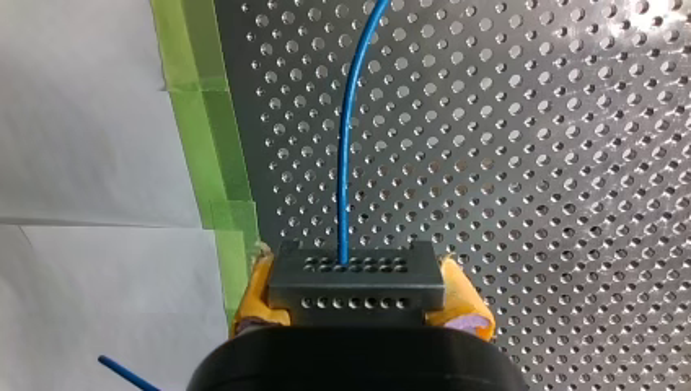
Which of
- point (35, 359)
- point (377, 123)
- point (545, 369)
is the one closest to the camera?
point (377, 123)

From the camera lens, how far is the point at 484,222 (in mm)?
394

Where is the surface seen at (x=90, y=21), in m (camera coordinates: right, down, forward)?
(-0.199, -0.145, 0.382)

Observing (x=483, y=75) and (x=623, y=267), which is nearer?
(x=483, y=75)

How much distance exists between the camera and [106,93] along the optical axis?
401mm

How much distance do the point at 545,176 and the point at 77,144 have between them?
0.387m

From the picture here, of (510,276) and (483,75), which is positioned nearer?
(483,75)

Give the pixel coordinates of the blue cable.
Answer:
[344,147]

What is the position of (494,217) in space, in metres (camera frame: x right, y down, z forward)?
(0.117, 0.007, 0.391)

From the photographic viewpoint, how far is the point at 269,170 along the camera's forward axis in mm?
404

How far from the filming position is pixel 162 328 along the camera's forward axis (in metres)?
0.488

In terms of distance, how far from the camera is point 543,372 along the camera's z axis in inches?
17.17

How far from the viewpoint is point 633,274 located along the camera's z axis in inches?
15.44

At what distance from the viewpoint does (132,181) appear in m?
0.427

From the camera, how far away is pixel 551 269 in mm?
403

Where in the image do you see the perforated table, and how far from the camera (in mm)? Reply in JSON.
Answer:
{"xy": [571, 163], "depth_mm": 368}

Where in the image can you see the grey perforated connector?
(356, 302)

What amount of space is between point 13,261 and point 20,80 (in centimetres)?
18.4

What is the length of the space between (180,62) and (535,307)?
0.350 meters

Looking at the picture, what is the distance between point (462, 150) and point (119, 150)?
284 millimetres
